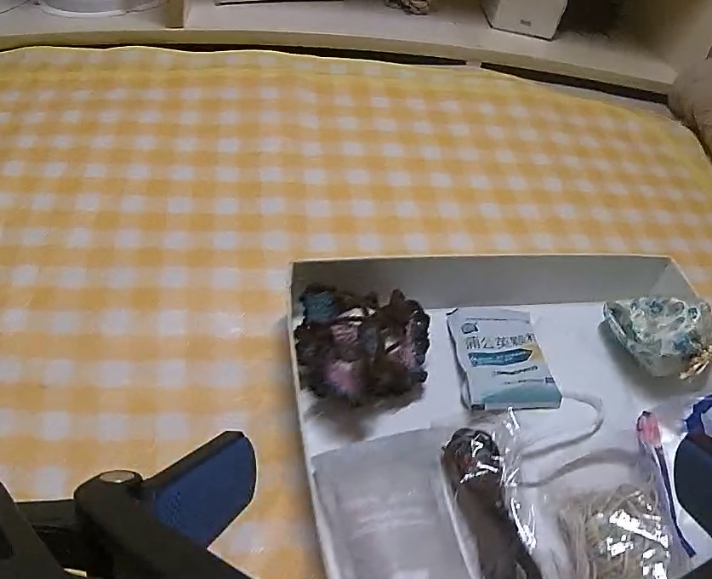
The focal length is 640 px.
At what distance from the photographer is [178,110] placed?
1.934 feet

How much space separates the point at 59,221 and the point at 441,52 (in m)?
0.488

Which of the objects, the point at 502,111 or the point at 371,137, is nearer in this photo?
the point at 371,137

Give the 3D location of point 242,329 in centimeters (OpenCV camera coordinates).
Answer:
(-8.1, 2.8, 44.6)

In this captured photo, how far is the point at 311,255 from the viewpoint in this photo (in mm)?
500

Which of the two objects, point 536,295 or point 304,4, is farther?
point 304,4

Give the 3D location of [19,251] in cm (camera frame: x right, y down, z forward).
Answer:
(-26.6, -2.9, 44.7)

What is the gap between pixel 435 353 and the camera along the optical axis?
0.451 metres

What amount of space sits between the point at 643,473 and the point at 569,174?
34.5cm

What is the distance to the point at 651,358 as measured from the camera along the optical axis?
424 millimetres

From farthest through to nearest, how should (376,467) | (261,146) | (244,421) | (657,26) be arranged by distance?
(657,26) > (261,146) > (244,421) > (376,467)

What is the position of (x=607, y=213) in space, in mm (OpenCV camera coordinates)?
(249, -77, 594)

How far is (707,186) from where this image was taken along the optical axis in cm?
66.4

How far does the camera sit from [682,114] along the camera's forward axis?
0.748m

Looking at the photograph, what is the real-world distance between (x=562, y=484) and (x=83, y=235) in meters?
0.396

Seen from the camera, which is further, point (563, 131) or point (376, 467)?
point (563, 131)

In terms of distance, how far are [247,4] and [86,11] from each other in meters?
0.202

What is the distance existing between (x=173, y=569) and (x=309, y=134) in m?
0.554

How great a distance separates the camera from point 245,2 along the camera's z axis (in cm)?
72.6

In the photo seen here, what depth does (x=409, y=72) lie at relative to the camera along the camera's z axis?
69.6cm

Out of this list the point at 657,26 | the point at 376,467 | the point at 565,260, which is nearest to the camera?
the point at 376,467

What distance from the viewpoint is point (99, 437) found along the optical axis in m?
0.371

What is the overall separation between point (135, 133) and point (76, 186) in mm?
87
